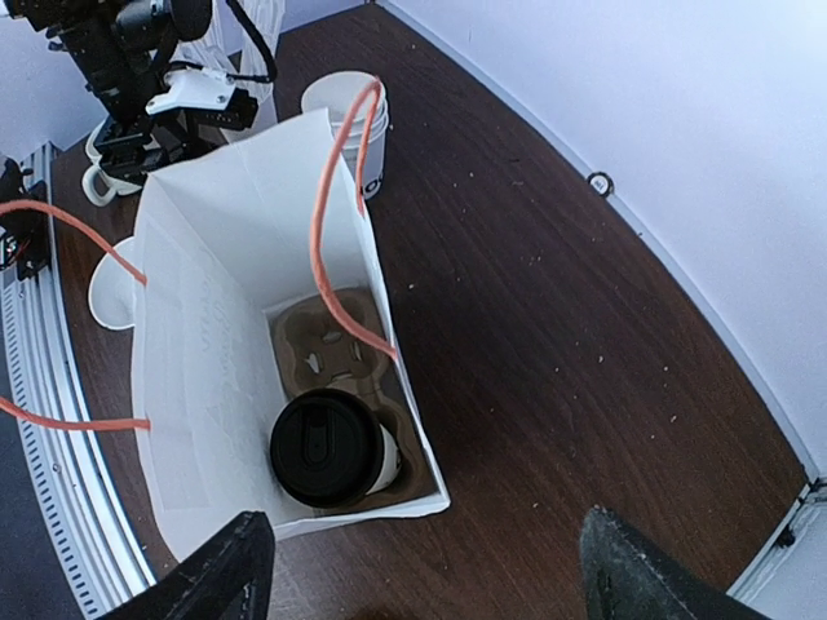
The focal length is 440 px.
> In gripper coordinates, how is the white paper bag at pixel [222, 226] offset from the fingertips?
Head 13.8 cm to the left, 2.6 cm up and 21.4 cm forward.
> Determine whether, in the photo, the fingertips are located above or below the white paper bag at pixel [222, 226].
In the photo, the fingertips are below the white paper bag at pixel [222, 226].
